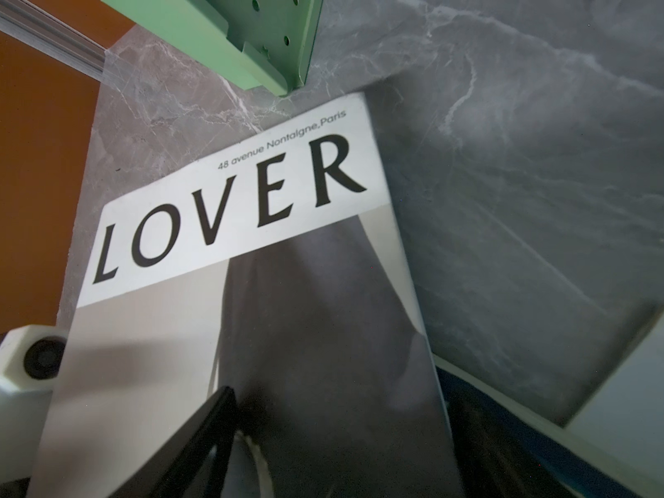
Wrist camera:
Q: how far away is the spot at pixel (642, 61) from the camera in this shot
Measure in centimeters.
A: ~10.6 cm
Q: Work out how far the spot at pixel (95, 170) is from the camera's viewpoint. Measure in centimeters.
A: ~43.7 cm
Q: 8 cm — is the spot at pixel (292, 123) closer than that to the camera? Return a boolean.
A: false
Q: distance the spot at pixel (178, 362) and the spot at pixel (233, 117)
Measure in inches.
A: ~8.3 in
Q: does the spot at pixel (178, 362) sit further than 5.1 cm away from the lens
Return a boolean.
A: true
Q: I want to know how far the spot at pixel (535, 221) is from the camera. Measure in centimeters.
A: ~12.0 cm
